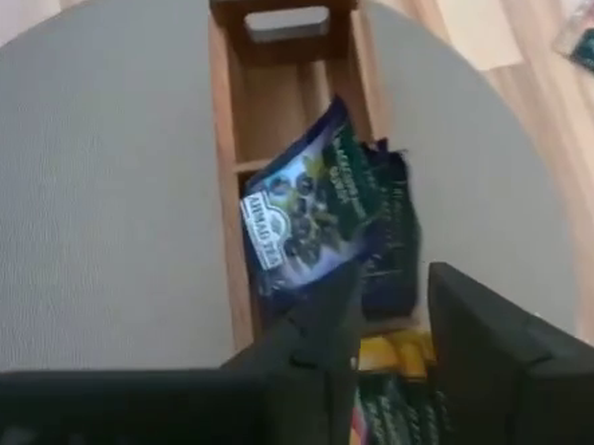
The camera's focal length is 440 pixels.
Along the tool axis, the tray at <233, 122> sits beyond the tool tip by 105 millimeters.
Relative to where the gripper currently aims, the tray at <233, 122> lies 67 millimeters to the left and 22 millimeters up.
